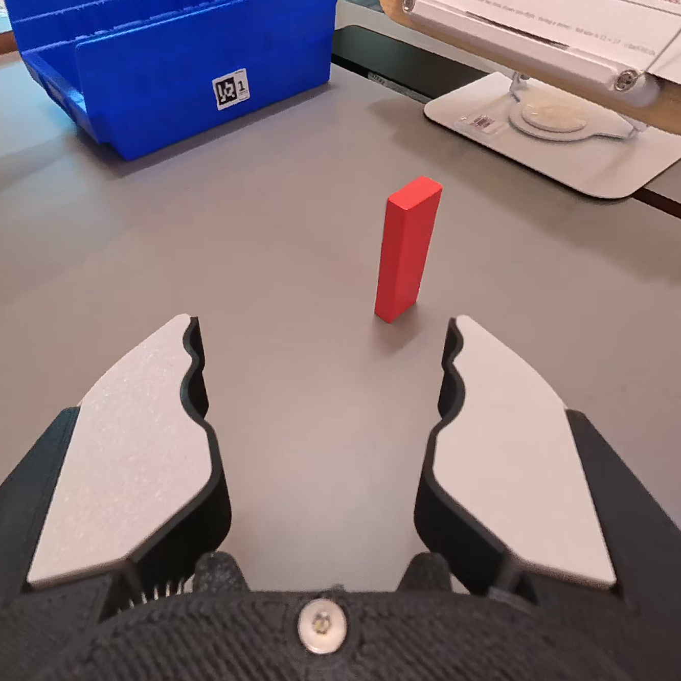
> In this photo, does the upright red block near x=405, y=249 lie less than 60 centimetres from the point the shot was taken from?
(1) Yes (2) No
(1)
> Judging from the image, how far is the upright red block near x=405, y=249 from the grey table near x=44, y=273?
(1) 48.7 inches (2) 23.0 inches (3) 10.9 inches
(3)
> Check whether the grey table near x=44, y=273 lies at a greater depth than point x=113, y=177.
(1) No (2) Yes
(1)
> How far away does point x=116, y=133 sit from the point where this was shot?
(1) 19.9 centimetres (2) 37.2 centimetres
(2)
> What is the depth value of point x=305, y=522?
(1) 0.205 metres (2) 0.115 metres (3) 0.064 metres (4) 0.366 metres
(1)
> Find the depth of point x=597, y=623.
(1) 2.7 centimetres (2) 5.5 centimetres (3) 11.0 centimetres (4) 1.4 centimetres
(2)
